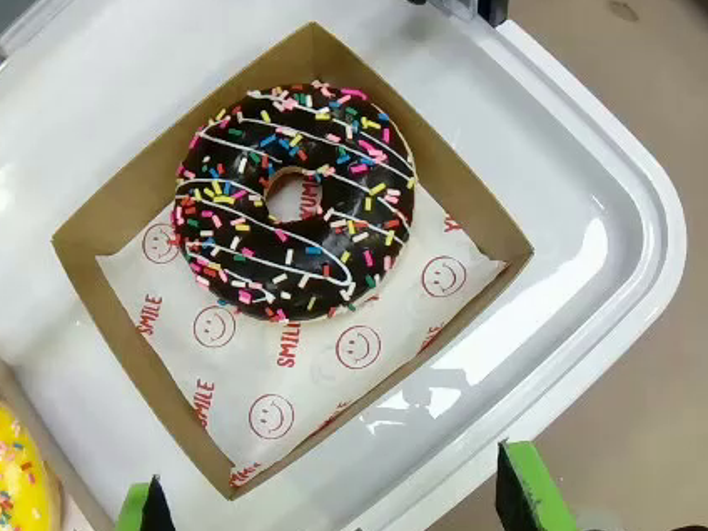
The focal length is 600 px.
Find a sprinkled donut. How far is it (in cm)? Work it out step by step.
Position in the image: (299, 269)
Opposite edges: (279, 321), (308, 84)
Size in pixels = sqrt((308 - 279)^2 + (321 - 84)^2) = 239 px
Actual size: about 9.0 cm
Depth = focal length * actual size / size in pixels = 600 * 9.0 / 239 = 22.6 cm
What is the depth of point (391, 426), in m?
0.230
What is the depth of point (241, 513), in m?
0.236
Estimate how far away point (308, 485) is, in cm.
23.2
